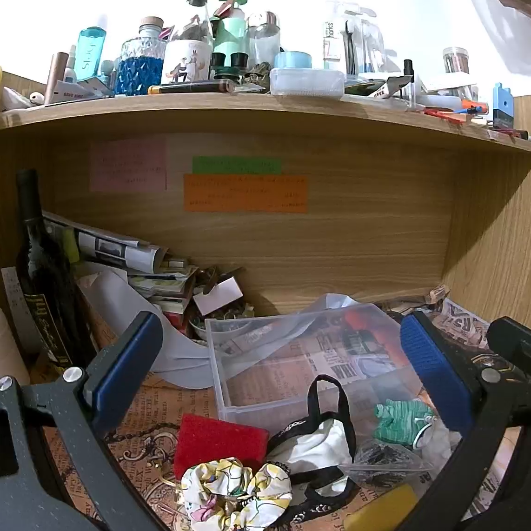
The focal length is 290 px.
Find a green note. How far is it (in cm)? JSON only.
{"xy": [237, 164], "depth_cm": 44.5}
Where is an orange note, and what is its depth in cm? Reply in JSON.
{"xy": [244, 193], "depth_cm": 45.9}
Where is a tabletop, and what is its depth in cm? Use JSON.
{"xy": [151, 406], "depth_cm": 27.4}
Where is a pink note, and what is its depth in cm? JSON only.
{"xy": [127, 164], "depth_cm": 41.4}
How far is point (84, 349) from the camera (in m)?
0.261
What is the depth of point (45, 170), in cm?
35.8
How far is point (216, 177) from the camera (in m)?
0.446
